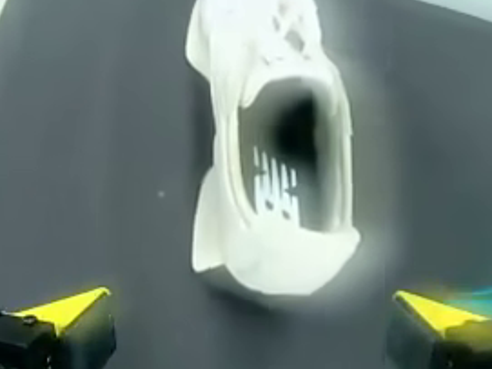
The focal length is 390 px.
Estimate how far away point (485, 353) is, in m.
0.062
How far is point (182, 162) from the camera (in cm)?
28.1
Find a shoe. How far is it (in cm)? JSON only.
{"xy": [251, 235], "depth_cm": 18.1}
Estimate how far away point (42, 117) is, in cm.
26.8
